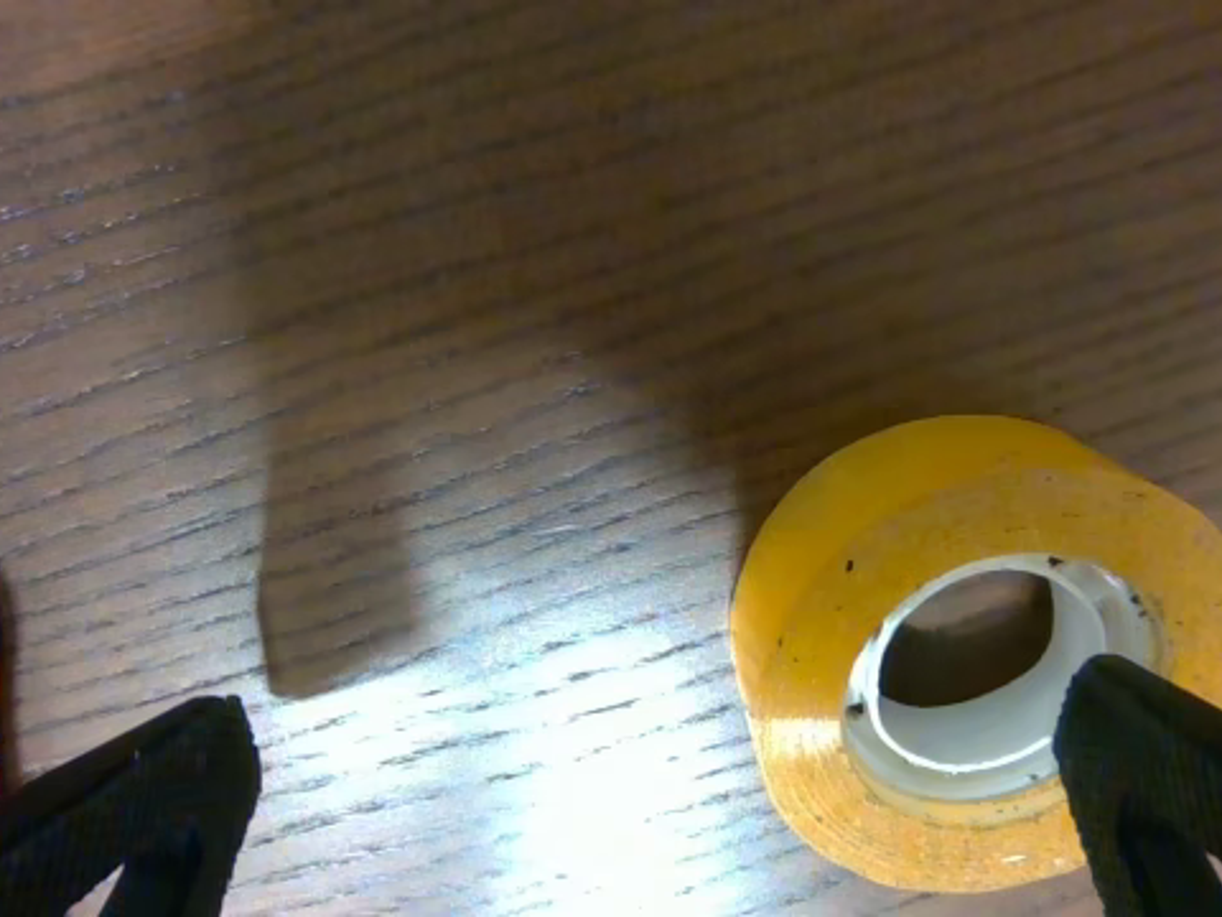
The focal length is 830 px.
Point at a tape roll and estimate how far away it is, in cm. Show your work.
Position in the image: (917, 788)
Opposite edges: (788, 820), (1139, 480)
Apparent size = sqrt((1139 - 788)^2 + (820 - 480)^2) = 489 px
True size: about 5.2 cm
Distance = focal length * true size / apparent size = 830 * 5.2 / 489 = 8.8 cm
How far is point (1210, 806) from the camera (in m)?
0.07
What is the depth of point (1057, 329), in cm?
9.5
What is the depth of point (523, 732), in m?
0.11
